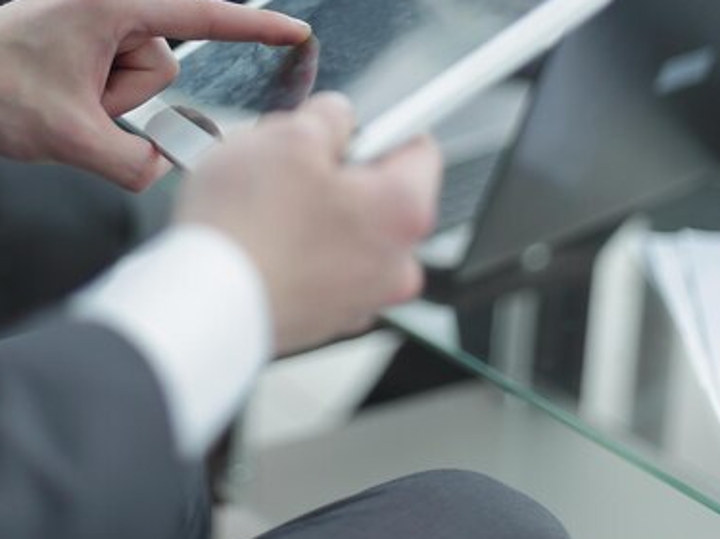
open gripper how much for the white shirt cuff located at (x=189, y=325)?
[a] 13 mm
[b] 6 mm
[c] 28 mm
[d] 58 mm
[d]

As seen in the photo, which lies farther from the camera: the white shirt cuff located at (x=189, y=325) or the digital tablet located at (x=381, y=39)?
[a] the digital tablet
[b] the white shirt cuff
[a]

